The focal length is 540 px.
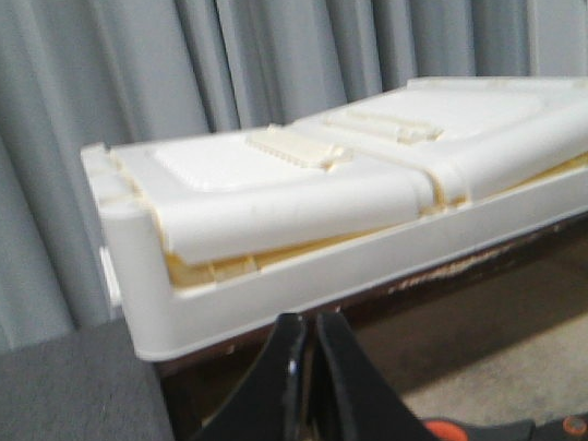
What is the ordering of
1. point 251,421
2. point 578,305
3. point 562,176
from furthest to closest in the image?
1. point 578,305
2. point 562,176
3. point 251,421

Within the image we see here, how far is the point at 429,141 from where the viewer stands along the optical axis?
0.33 meters

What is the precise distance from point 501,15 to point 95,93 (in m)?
0.63

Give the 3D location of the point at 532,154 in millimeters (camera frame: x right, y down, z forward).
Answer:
(134, -37, 298)

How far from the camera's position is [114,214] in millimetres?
221

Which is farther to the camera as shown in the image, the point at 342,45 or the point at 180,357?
the point at 342,45

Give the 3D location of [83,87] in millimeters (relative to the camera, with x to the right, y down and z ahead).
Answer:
(-262, -165, 676)

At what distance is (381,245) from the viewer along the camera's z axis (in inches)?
10.33

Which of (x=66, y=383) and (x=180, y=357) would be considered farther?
(x=66, y=383)

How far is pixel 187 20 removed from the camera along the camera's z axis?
2.271 ft

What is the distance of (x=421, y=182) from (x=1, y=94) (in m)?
0.57

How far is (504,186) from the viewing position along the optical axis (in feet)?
0.96

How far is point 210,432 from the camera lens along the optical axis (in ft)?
0.23

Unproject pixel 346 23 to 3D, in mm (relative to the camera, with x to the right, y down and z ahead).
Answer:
(76, -287, 773)

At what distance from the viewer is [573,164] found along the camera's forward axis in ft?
1.04

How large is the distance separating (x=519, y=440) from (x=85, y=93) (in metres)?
0.62

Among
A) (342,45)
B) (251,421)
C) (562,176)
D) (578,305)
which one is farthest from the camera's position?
(342,45)

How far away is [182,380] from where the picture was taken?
232 millimetres

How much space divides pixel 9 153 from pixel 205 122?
0.24 metres

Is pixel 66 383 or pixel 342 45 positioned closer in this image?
pixel 66 383

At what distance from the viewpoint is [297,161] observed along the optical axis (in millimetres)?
319

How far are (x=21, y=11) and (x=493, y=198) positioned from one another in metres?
0.57

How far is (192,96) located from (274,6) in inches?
6.59
